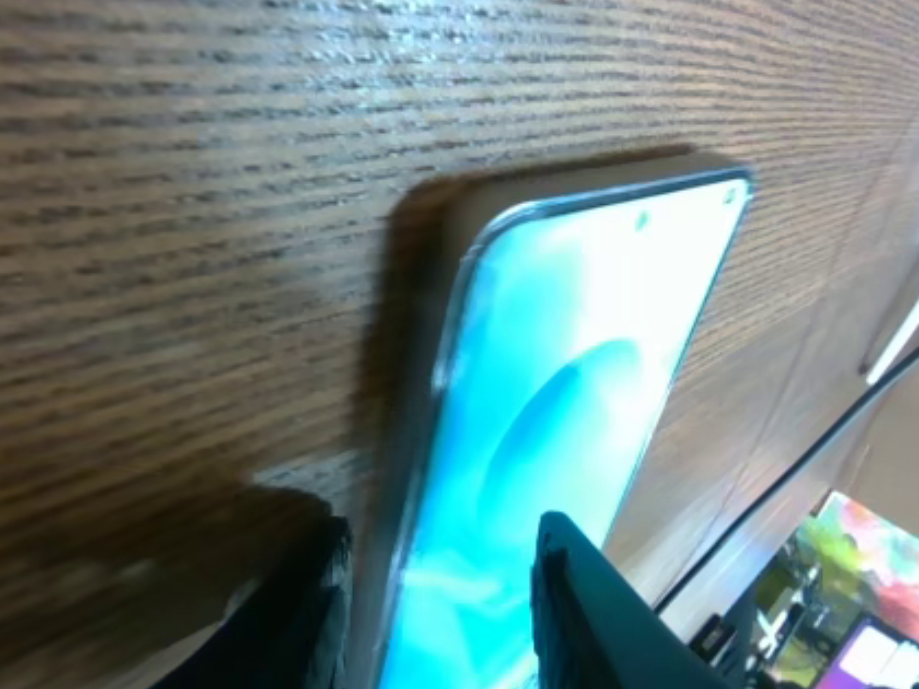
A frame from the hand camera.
Q: in the tool frame, how should the end effector translate to align with the phone (centimeters)? Round it. Tell me briefly.
Answer: The move is 2 cm right and 4 cm up.
Find the depth of the phone. Answer in centimeters. Round it. Tell me briefly.
Answer: 9 cm.
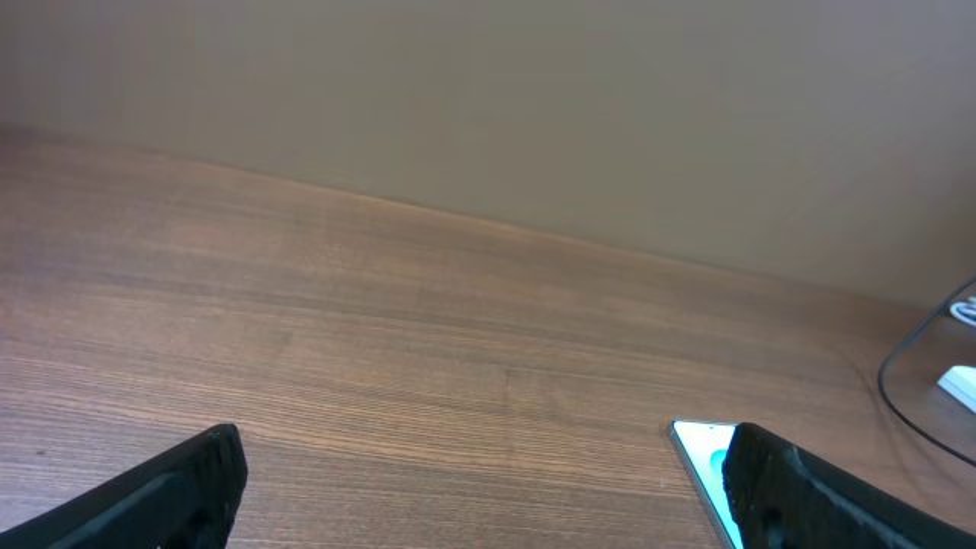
Find the depth of the phone. Answer in centimeters. Round it. Tell me briefly.
Answer: 36 cm.
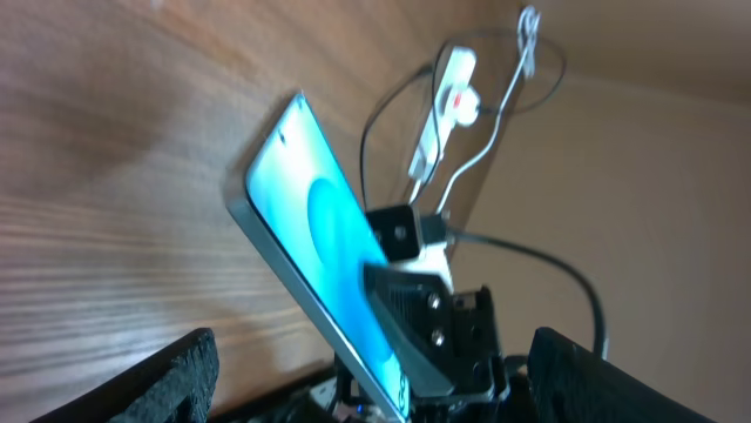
Find the depth of the phone. Answer in centimeters. Round it. Tell me briefly.
Answer: 12 cm.
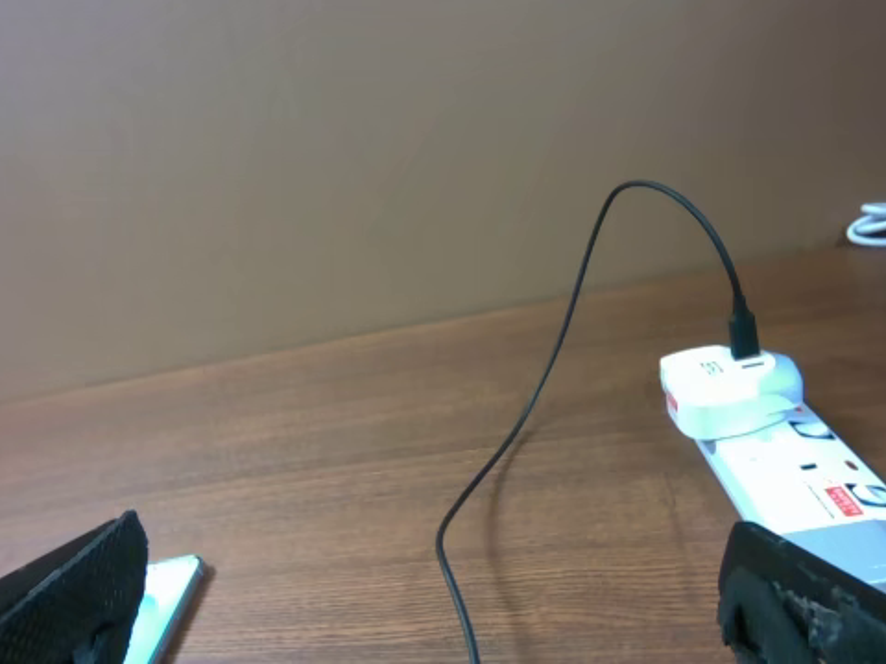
Find the depth of the white adaptor at (731, 395). Answer in centimeters. Round it. Tell me briefly.
Answer: 32 cm.
